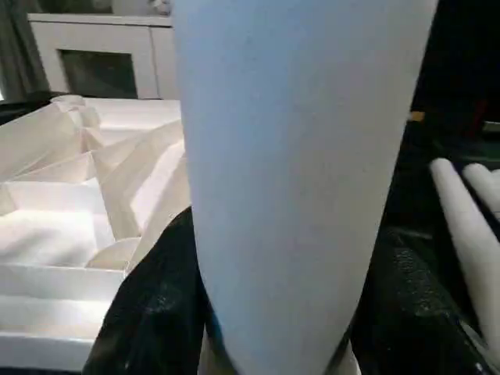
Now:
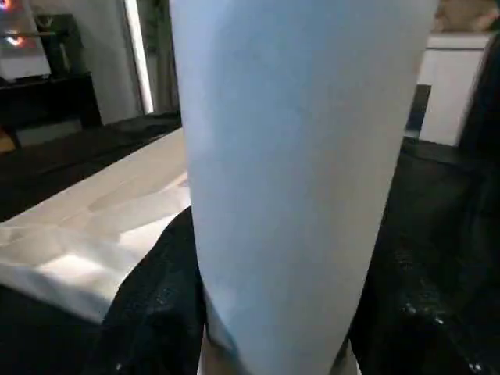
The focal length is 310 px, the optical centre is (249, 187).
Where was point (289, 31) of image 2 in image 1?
out of view
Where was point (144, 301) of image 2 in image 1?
on the gripper
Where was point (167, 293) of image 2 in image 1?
on the gripper
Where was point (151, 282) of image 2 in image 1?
on the gripper
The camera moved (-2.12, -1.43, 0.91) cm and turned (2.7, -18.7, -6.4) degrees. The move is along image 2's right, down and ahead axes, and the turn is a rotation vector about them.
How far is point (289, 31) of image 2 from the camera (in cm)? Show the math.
Same point in image 1: out of view, so can't triangulate
Depth ~ 4.5 cm
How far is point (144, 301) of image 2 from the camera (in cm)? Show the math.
Same point in image 1: it moves with the camera, so can't triangulate
Depth ~ 6.2 cm
